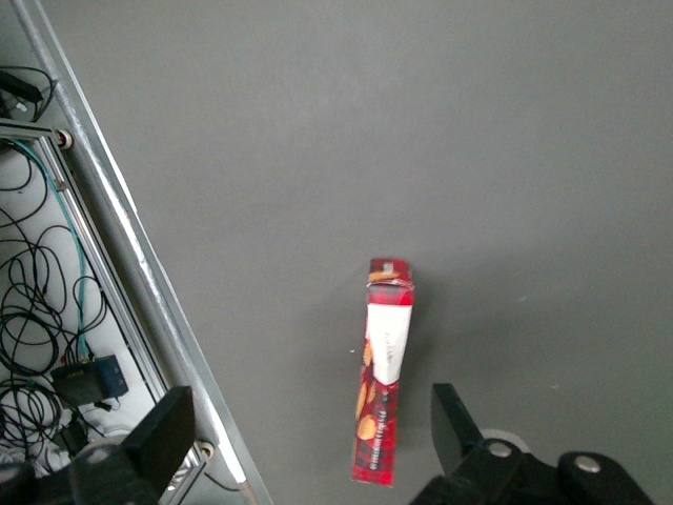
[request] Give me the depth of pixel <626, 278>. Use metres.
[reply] Somewhere near 0.432 m.
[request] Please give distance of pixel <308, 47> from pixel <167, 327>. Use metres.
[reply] I get 0.378 m.
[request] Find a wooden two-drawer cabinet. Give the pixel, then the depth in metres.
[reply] The camera can't see the wooden two-drawer cabinet from here.
